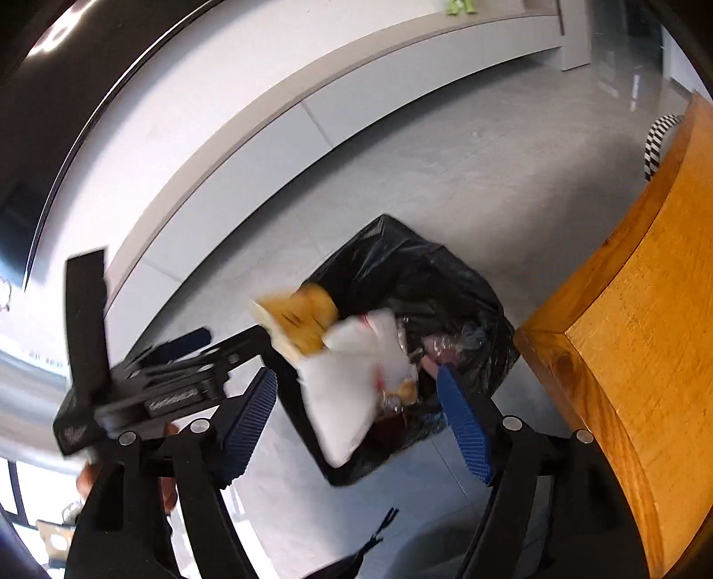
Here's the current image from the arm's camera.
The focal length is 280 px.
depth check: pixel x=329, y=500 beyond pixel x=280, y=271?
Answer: No.
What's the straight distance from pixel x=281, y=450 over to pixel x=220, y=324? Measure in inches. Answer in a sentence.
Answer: They're about 19.0 inches apart.
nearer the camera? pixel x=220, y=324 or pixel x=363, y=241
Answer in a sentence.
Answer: I'd say pixel x=363, y=241.
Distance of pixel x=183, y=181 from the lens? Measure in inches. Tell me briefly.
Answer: About 24.6 inches from the camera.
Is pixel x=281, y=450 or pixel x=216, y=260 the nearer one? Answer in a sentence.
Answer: The nearer one is pixel x=281, y=450.
